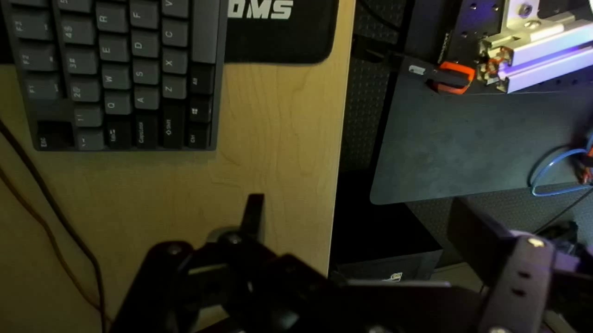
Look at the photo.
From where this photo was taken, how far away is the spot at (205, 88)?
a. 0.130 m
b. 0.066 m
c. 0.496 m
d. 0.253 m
d. 0.253 m
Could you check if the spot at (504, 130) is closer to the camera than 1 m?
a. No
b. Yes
b. Yes
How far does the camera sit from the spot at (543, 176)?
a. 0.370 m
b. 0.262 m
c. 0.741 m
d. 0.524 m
d. 0.524 m
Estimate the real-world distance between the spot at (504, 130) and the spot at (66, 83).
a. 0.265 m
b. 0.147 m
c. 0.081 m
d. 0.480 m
d. 0.480 m
